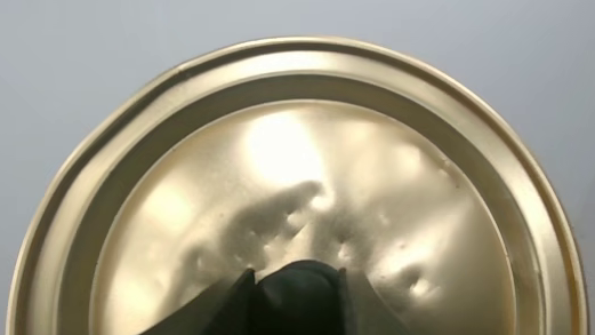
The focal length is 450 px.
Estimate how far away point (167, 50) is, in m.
0.41
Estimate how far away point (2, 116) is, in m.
0.39
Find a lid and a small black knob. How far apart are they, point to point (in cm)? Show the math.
Lid: at (272, 152), depth ≈ 15.0 cm
Small black knob: at (295, 316), depth ≈ 11.6 cm
Difference across the image ≈ 4.6 cm
Depth difference = 15.0 - 11.6 = 3.4 cm
Distance = √(difference across the image² + depth difference²) = √(4.6² + 3.4²) = 5.7 cm
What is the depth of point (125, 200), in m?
0.15
